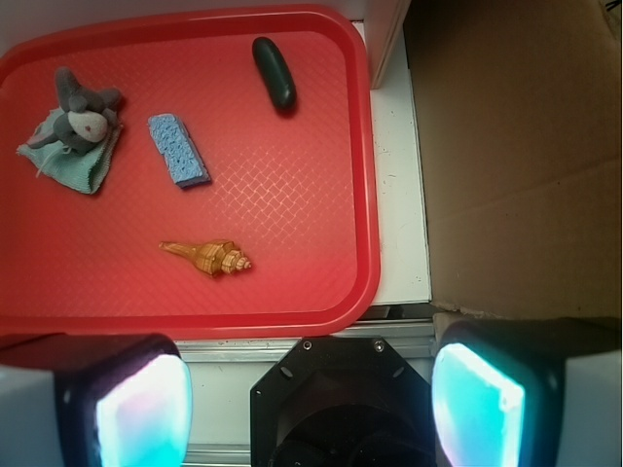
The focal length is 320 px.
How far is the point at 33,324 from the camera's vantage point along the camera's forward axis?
0.275 metres

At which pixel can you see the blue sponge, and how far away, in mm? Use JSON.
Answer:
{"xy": [178, 149], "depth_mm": 269}

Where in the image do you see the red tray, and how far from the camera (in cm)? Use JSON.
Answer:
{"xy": [292, 292], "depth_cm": 27.7}

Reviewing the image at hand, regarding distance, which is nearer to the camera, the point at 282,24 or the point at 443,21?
the point at 443,21

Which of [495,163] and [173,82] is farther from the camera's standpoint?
[173,82]

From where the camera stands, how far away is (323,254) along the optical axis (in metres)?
0.280

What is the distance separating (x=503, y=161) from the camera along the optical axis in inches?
6.91

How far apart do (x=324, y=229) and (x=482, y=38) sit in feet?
0.572

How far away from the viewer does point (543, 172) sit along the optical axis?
0.476 ft

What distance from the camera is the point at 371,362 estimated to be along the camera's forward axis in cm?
25.8

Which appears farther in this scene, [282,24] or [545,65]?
[282,24]

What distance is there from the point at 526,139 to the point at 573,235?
2.18 inches

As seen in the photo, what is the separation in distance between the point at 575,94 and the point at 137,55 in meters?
0.345

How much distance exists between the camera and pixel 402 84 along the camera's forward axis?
11.54 inches

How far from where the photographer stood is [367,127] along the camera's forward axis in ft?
0.908

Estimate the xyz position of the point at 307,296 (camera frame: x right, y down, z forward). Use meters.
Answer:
(0.010, 0.050, 0.277)

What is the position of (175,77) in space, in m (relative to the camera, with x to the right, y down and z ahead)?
(-0.114, -0.152, 0.296)

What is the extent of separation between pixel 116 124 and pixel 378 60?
0.234 meters

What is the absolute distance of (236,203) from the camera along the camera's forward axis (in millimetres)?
285
